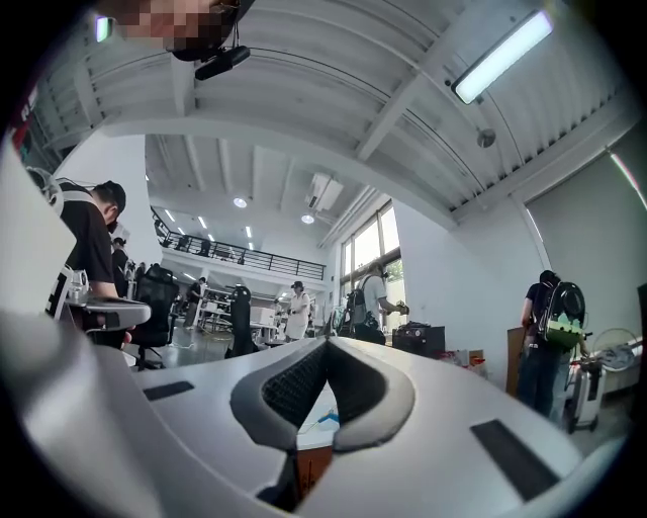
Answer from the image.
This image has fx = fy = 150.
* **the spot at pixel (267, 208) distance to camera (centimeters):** 776.7
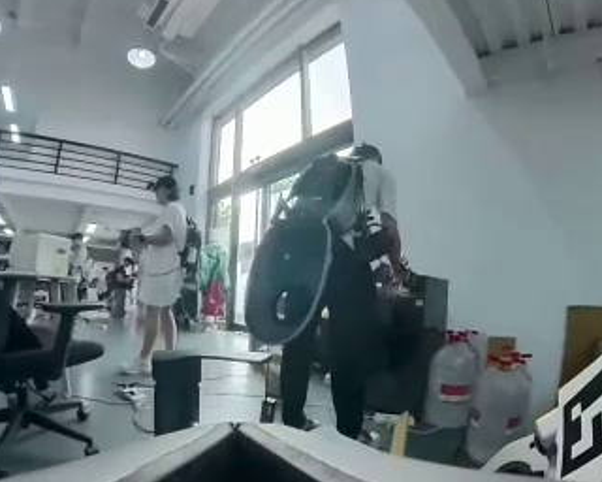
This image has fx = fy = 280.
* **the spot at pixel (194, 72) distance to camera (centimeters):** 555.3
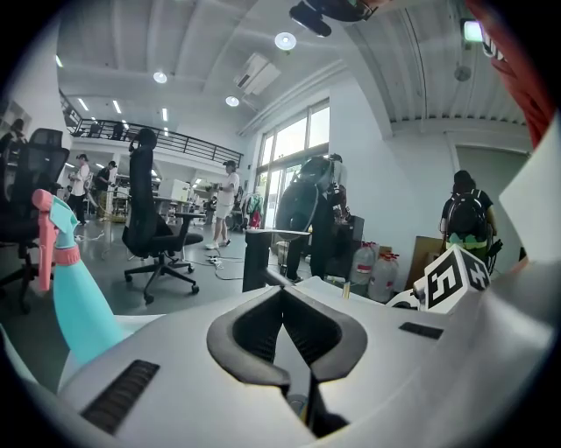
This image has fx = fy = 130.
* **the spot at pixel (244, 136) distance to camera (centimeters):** 630.3
